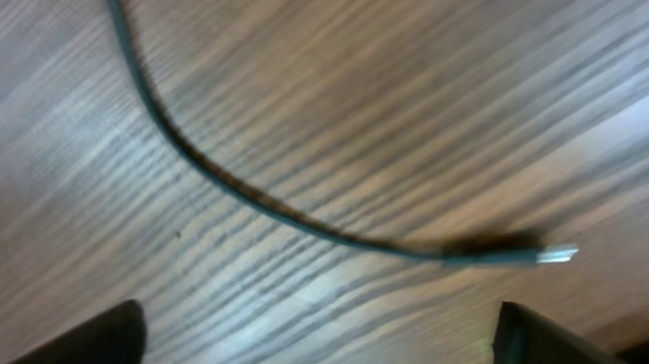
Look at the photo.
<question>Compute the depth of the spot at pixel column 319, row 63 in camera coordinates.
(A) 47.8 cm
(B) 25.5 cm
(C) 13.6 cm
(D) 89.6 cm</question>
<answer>(C) 13.6 cm</answer>
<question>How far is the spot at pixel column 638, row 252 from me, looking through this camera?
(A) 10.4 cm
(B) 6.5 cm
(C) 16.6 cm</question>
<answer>(C) 16.6 cm</answer>
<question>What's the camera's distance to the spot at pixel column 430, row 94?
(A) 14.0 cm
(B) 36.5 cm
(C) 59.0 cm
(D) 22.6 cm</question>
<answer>(A) 14.0 cm</answer>
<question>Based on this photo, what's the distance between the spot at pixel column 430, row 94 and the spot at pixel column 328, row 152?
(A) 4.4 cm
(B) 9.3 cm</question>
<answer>(A) 4.4 cm</answer>
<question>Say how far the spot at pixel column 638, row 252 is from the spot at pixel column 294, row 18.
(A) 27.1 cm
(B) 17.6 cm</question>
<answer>(B) 17.6 cm</answer>
